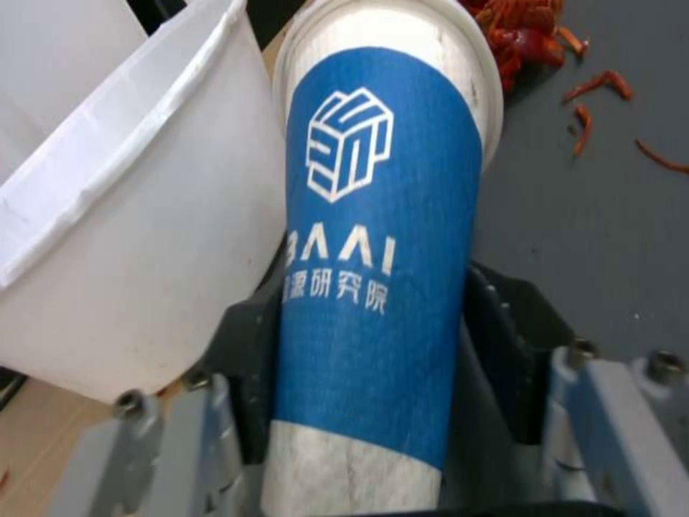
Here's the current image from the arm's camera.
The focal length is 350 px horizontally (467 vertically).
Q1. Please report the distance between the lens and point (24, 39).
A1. 14.8 inches.

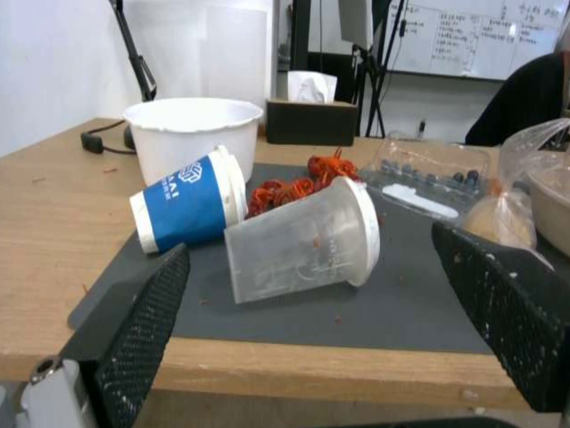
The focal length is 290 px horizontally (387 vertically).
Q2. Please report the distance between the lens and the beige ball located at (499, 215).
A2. 14.2 inches.

